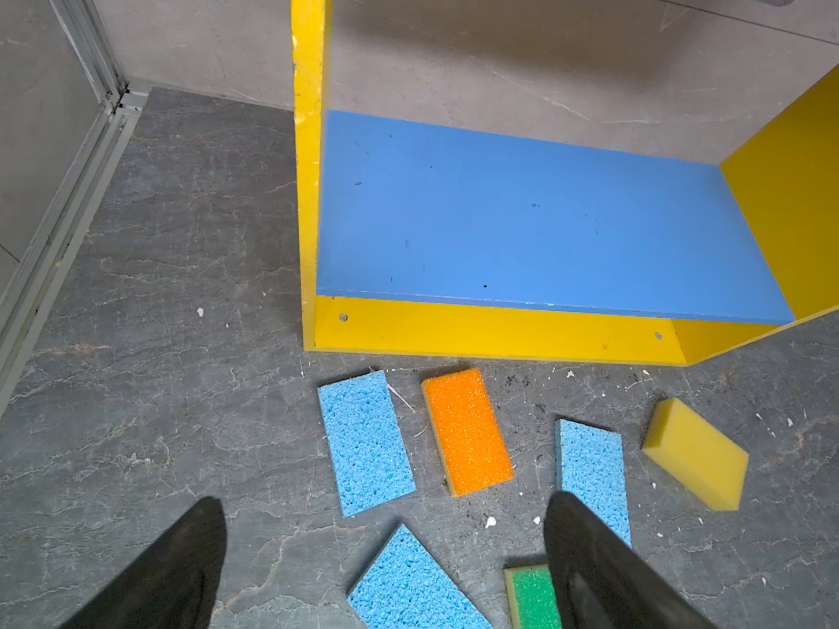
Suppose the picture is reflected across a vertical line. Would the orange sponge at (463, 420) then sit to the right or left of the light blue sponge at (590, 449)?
right

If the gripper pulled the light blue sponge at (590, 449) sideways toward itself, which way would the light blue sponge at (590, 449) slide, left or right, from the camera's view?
left

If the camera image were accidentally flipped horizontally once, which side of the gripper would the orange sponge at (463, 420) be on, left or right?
left

